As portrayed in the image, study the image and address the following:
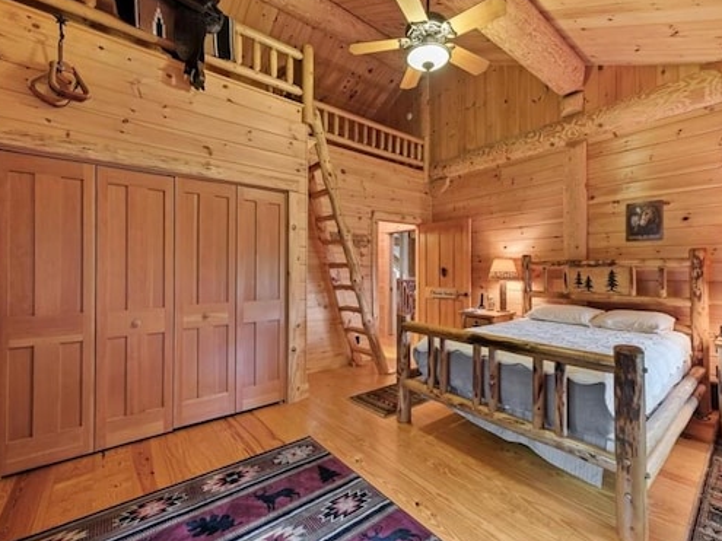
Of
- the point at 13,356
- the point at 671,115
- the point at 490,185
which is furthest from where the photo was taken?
the point at 490,185

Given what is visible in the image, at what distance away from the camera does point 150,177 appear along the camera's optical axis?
303cm

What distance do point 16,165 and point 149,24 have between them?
1.41m

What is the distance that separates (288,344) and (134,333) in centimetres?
123

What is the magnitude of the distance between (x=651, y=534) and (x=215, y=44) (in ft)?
14.7

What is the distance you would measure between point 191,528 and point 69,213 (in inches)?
84.5

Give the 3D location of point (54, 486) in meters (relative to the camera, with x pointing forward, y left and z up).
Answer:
(2.48, 1.82, -1.30)

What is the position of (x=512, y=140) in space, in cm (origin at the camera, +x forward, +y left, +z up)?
(448, -192, 163)

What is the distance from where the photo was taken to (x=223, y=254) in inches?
132

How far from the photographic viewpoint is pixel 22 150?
2597mm

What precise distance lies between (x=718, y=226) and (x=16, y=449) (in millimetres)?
5446

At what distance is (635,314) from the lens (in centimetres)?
304

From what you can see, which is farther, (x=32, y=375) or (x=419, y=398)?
(x=419, y=398)

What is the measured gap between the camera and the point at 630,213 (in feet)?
11.3

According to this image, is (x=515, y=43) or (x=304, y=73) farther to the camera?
(x=304, y=73)

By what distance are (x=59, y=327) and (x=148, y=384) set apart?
70 cm

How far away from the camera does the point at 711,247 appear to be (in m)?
2.94

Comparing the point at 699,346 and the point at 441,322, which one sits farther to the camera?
the point at 441,322

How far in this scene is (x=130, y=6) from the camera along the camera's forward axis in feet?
9.73

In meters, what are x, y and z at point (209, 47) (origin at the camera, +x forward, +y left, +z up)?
(3.33, 1.27, 1.91)

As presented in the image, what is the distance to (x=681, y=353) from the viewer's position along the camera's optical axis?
256cm

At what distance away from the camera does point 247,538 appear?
6.27 feet

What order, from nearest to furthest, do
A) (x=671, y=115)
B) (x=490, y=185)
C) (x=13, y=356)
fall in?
1. (x=13, y=356)
2. (x=671, y=115)
3. (x=490, y=185)
